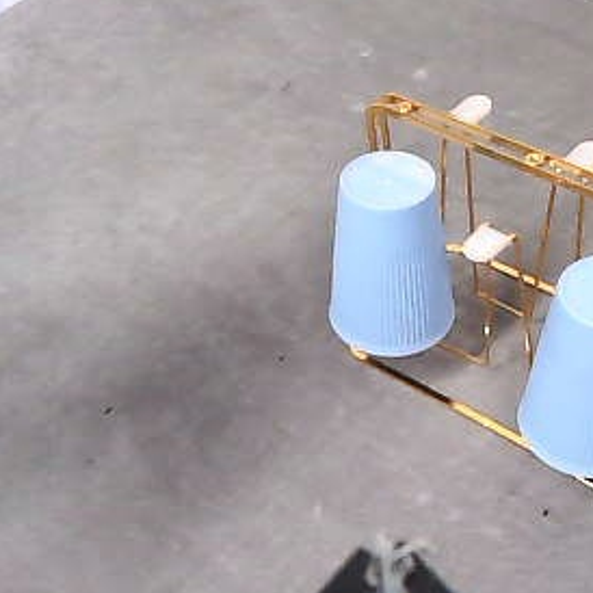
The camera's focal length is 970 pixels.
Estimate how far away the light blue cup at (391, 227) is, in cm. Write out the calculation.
True span: about 11.9 cm
Edges: (391, 152), (391, 356)
Span in pixels = 356 - 152 = 204 px
Distance from the camera = focal length * true span / span in pixels = 970 * 11.9 / 204 = 56.6 cm
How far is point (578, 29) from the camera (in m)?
0.882
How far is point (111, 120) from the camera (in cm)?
84.5
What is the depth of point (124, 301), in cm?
71.0
